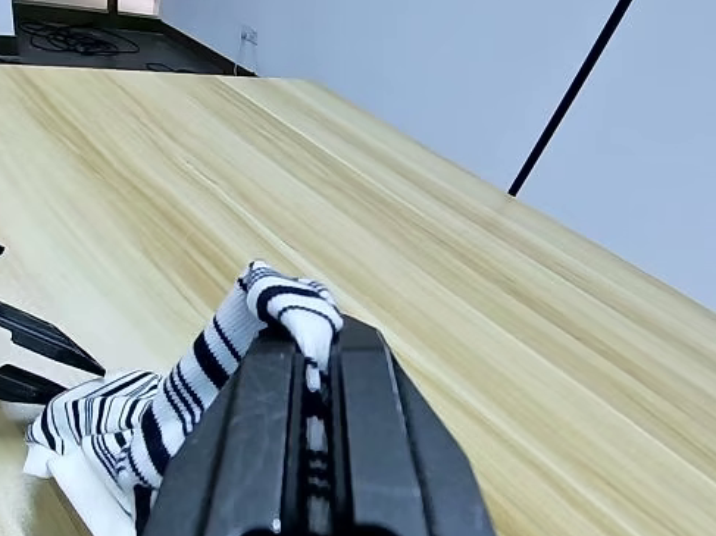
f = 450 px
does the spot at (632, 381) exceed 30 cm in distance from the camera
yes
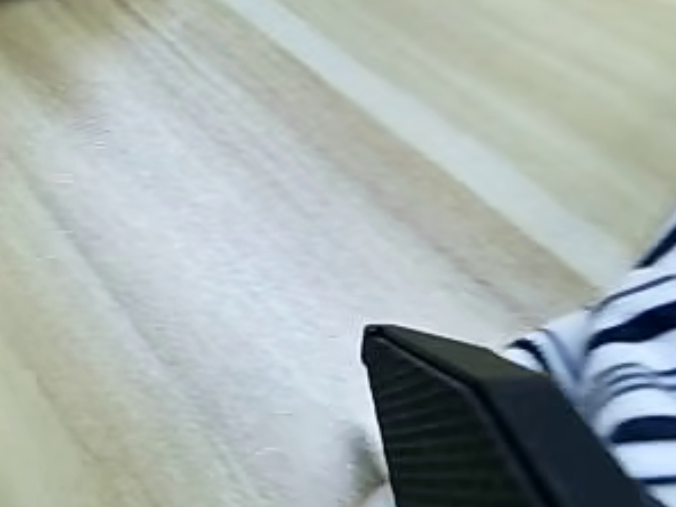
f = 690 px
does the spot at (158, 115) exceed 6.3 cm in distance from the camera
yes
